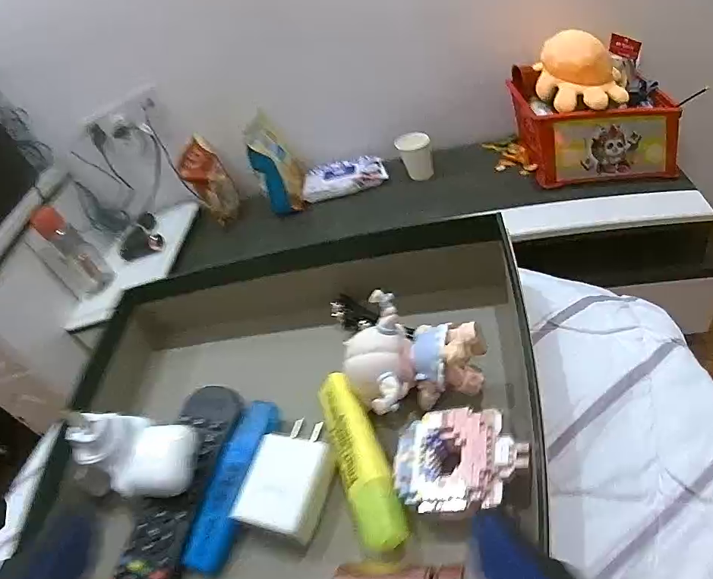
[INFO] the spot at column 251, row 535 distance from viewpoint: 218 millimeters
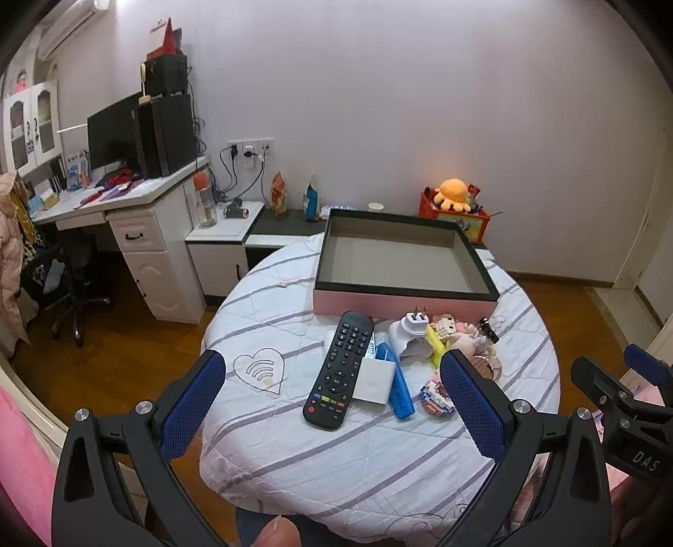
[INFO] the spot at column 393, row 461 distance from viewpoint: 211 millimeters
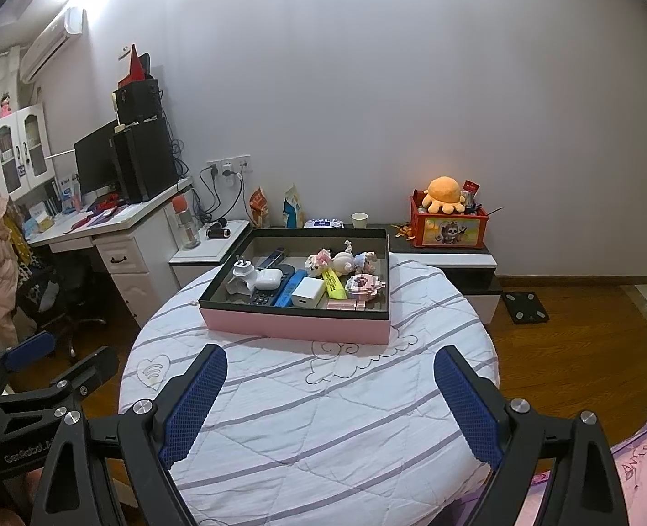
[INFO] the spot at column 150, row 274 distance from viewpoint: 1075 millimeters
